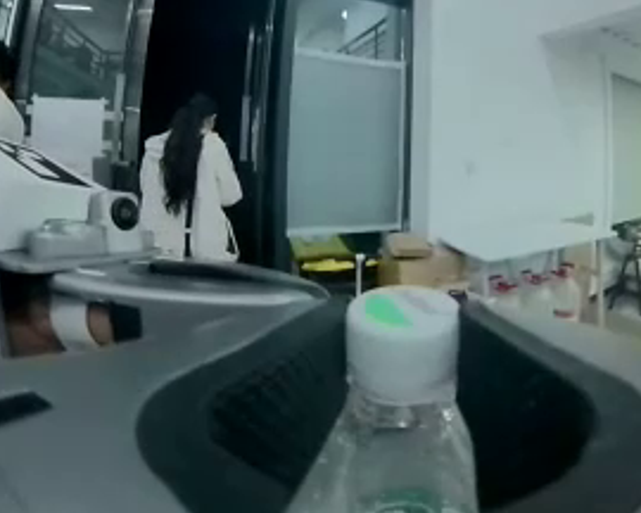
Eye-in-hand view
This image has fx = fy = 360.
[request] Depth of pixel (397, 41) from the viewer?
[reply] 2.29 meters
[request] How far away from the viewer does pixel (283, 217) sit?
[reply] 2.38 meters
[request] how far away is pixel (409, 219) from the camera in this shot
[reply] 2.58 meters
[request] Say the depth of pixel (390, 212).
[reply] 2.61 meters
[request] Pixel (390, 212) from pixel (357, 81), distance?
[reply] 0.99 meters
